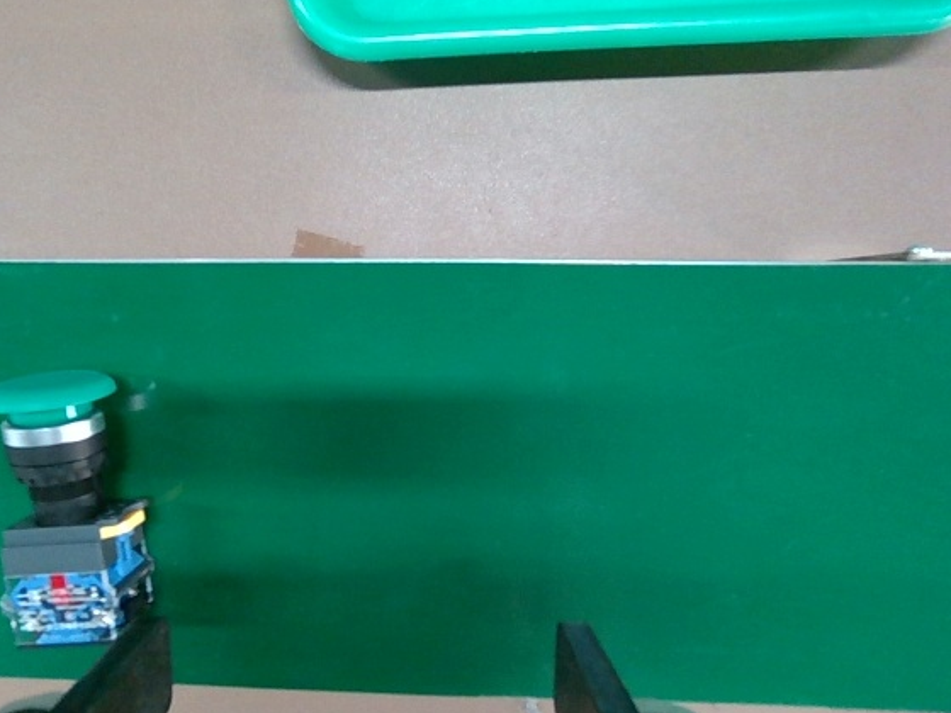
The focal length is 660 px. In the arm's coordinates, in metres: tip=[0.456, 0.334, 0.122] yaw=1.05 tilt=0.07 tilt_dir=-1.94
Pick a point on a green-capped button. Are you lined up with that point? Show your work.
Green-capped button: pixel (46, 398)
Where the gripper would land: (390, 556)
Gap right in the image ≈ -0.103 m
Gap up in the image ≈ 0.056 m
Image right, in the arm's axes = (cos(yaw), sin(yaw)) = (cos(1.05), sin(1.05)) = (0.498, 0.867)
Image up, in the arm's axes = (-sin(yaw), cos(yaw)) = (-0.867, 0.498)
Move = gap right × image right + gap up × image up = -0.103 × (0.498, 0.867) + 0.056 × (-0.867, 0.498) = (-0.100, -0.061) m
Target = tip + move = (0.456, 0.334) + (-0.100, -0.061) = (0.356, 0.273) m
Distance to move = √((-0.100)² + (-0.061)²) = 0.117 m
Lined up (within 0.02 m)? 0.117 ≥ 0.02, so no
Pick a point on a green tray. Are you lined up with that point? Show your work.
Green tray: pixel (364, 24)
Where the gripper would land: (390, 556)
Gap right in the image ≈ -0.013 m
Gap up in the image ≈ 0.191 m
Image right, in the arm's axes = (cos(yaw), sin(yaw)) = (cos(1.05), sin(1.05)) = (0.498, 0.867)
Image up, in the arm's axes = (-sin(yaw), cos(yaw)) = (-0.867, 0.498)
Move = gap right × image right + gap up × image up = -0.013 × (0.498, 0.867) + 0.191 × (-0.867, 0.498) = (-0.172, 0.084) m
Target = tip + move = (0.456, 0.334) + (-0.172, 0.084) = (0.284, 0.418) m
Distance to move = √((-0.172)² + 0.084²) = 0.191 m
Lined up (within 0.02 m)? 0.191 ≥ 0.02, so no
